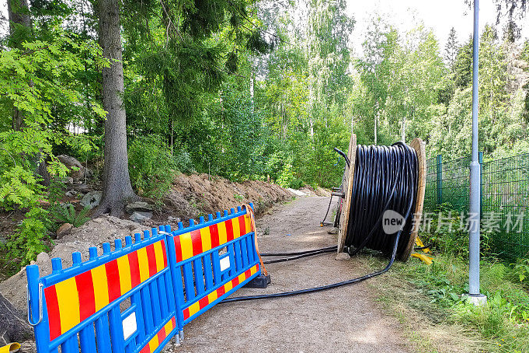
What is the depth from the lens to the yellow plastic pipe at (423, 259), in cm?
689.5
